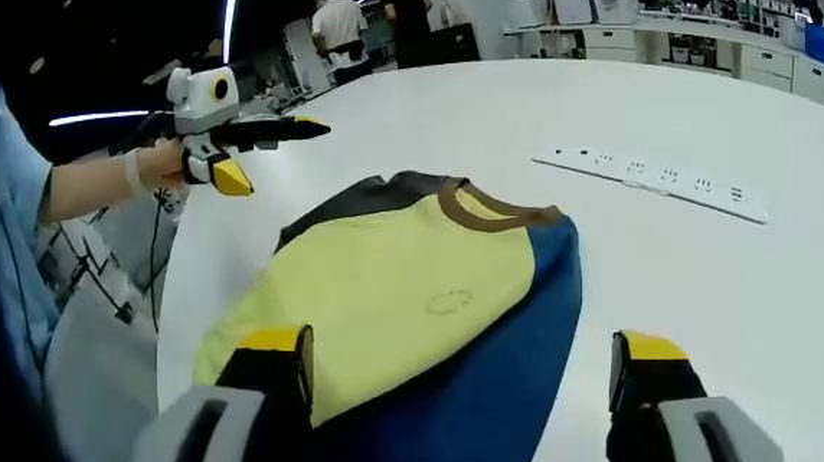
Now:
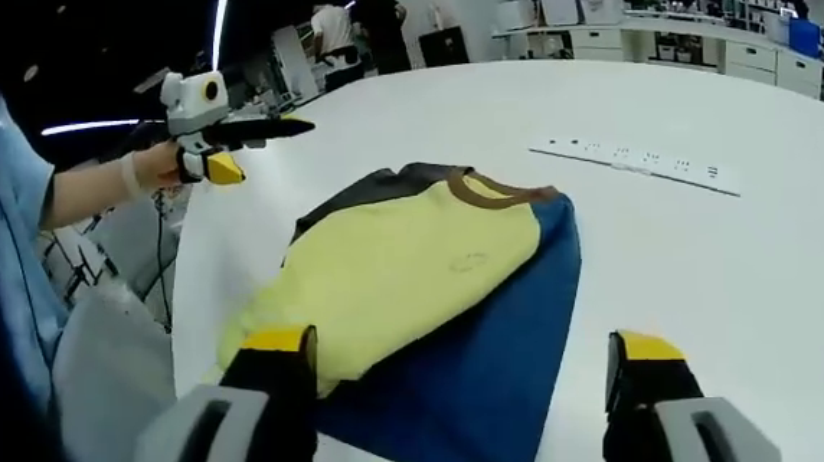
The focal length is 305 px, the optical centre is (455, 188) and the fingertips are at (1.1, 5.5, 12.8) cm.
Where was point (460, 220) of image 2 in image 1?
[450, 243]
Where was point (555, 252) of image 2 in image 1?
[552, 291]
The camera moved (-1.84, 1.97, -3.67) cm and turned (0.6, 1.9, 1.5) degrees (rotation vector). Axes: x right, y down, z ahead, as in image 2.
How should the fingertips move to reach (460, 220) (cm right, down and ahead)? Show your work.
In image 1: (450, 243)
Lens distortion: small
Corrected for the turn = (450, 243) rotated by (-0.6, -1.9, -1.5) degrees = (441, 247)
Disparity in y = 247 − 220 = 27 px
Pixels from centre = 247 − 188 = 59 px
Depth = (focal length × move down − pixels from centre × move ahead) / disparity = (305 × 1.97 − 59 × (-3.67)) / 27 = (600.85 − (-216.53)) / 27 = 817.38 / 27 = 30.3 cm
Right of the camera = (x − centre x) × depth / focal length = (460 − 455) × 30.3 / 305 = 0.5 cm
Down from the camera = (y − centre y) × depth / focal length = (220 − 188) × 30.3 / 305 = 3.2 cm
From the fingertips = (right, down, depth) − fingertips = (0.5, 3.2, 30.3) − (1.1, 5.5, 12.8) = (-0.6, -2.3, 17.5) cm
Between the fingers? no
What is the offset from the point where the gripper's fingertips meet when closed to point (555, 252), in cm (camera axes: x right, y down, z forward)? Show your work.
In image 1: (552, 291)
Lens distortion: too large to triangulate
Estimated depth ≈ 23.1 cm
Right of the camera ≈ 7.9 cm
Down from the camera ≈ 5.1 cm
From the fingertips = (right, down, depth) − fingertips = (7.9, 5.1, 23.1) − (1.1, 5.5, 12.8) = (6.8, -0.4, 10.3) cm
Between the fingers? no
